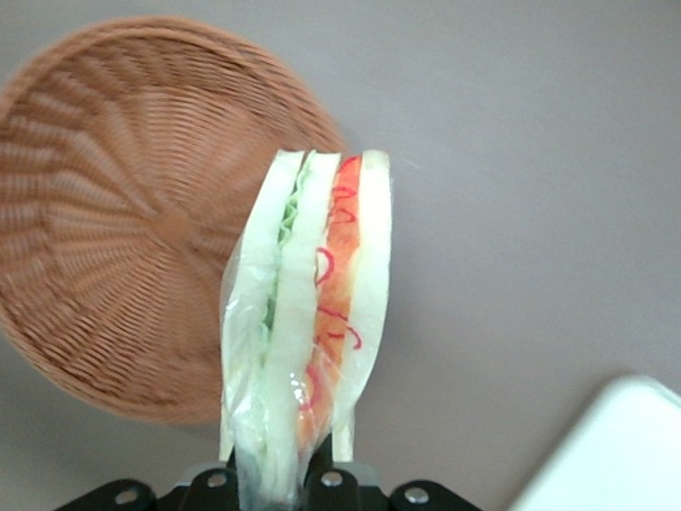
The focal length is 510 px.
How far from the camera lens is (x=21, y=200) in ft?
1.269

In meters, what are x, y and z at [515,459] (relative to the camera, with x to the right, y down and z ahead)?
(0.154, 0.180, 0.441)

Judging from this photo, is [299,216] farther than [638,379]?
No

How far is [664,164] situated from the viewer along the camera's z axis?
0.404m

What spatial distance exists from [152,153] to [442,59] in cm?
23.6

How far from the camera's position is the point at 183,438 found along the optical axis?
0.443 metres

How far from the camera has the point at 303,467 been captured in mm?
123

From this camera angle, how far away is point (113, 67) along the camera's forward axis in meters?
0.364

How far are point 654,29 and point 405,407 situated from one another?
352 millimetres

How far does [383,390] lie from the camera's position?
1.424ft

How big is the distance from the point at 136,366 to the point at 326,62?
0.286 meters

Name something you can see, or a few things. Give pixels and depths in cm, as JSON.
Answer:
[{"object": "reddish-brown wicker basket", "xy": [102, 217], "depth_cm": 40.4}, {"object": "cream tray", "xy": [637, 480], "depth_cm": 43.8}, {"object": "sandwich", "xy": [309, 309], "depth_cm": 14.3}]

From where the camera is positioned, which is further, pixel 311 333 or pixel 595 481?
pixel 595 481

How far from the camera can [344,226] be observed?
0.530 feet

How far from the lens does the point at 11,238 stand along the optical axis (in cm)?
38.5

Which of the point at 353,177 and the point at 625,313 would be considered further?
the point at 625,313

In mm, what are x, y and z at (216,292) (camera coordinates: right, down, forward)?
(-102, 30, 411)

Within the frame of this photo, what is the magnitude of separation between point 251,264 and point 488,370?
13.10 inches
